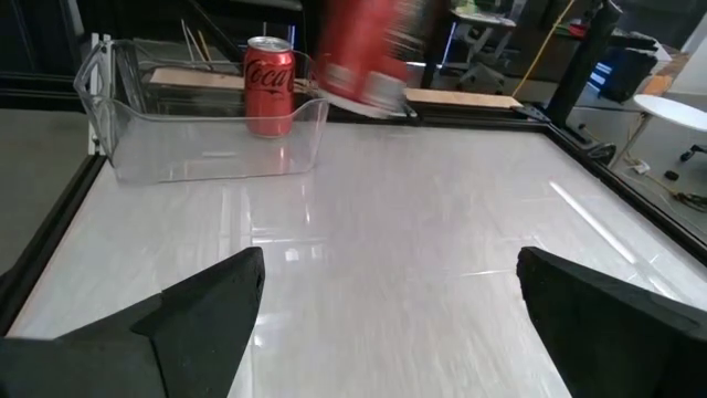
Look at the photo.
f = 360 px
Vertically, in the gripper's view, how far is the red can at 268,72 from the jaws' center line? Use a full sentence.

In the eye-in-hand camera, the up/down gap between the gripper's aim and the red can at 268,72 is 1.9 inches up.

How much do the fingers need to go left or right to get in line with the red can at 268,72? Use a full sentence.

Taken left-right from the claw, the red can at 268,72 is located 5.2 inches to the left.

Compute the distance along the gripper's forward axis from the finger tips to the red can at 268,72. Use a full sentence.

Depth-wise, along the approach, the red can at 268,72 lies in front of the fingers by 16.4 inches.

